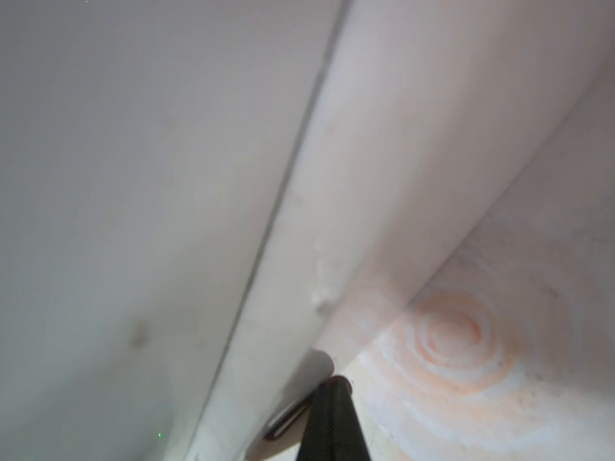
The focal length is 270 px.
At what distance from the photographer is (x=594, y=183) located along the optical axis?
6.4cm

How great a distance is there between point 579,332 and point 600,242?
0.082 feet

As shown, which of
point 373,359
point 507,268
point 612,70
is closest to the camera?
point 612,70

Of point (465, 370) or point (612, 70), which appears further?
point (465, 370)

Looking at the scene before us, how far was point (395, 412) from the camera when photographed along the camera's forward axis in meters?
0.121

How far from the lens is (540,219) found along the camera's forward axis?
0.239 ft

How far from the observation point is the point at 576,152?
65 millimetres

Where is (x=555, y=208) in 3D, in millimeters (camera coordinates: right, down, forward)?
(69, -6, 70)

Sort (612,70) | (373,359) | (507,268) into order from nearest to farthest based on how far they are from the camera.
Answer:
(612,70)
(507,268)
(373,359)

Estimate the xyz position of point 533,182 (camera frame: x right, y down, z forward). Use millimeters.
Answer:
(65, -13, 73)

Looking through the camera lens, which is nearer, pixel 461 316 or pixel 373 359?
pixel 461 316

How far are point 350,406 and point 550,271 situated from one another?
6.9cm

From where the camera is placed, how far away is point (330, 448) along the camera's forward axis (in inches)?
2.55

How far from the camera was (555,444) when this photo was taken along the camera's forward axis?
7.8 cm

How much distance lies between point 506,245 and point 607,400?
0.155 ft

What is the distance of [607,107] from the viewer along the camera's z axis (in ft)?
0.199

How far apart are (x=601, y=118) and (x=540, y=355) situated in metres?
0.064

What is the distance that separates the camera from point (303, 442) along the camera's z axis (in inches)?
2.62

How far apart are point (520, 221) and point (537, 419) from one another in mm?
61

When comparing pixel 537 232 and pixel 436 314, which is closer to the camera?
pixel 537 232

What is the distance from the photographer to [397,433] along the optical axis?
0.122 m

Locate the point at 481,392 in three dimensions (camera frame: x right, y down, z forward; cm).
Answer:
(6.3, 5.5, 9.2)

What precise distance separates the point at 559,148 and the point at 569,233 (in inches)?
0.86
